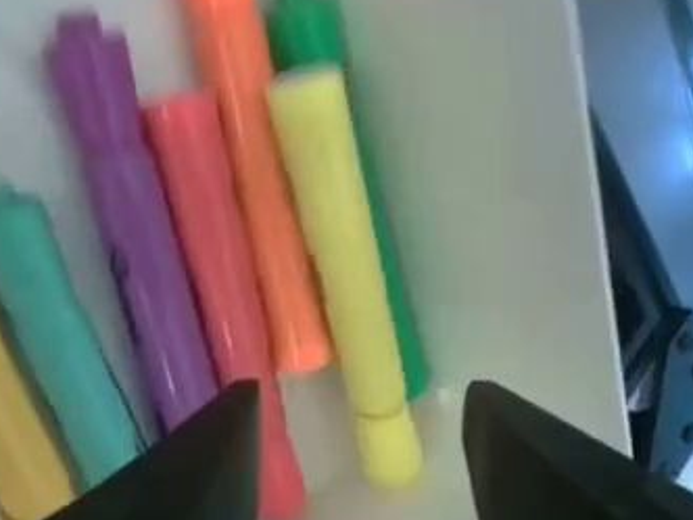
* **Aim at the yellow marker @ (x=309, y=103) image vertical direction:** up
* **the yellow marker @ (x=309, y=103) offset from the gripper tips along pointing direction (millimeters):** 72
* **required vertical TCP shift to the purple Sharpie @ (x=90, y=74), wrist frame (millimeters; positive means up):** +52
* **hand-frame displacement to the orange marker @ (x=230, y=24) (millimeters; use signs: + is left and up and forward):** +27, +63, +77
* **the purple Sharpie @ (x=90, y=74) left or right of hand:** left
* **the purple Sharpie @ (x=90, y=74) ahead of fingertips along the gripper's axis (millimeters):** 61
